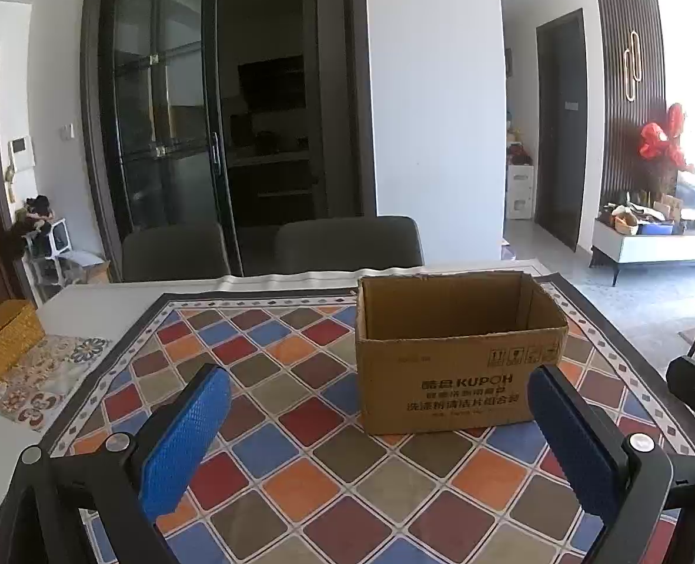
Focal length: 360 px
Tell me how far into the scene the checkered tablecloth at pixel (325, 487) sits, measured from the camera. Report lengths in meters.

0.36 m.

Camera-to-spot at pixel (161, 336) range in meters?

0.67 m.

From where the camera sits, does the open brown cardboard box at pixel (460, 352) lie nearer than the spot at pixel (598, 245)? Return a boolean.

True

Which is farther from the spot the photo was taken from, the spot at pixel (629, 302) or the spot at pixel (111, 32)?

The spot at pixel (629, 302).

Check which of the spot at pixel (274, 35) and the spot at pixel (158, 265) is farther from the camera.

The spot at pixel (274, 35).

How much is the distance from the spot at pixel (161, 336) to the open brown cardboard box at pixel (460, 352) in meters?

0.59 m.

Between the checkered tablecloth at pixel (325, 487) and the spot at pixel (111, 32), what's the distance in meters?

2.25 m.

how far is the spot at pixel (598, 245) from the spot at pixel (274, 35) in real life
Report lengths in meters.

2.95 m.

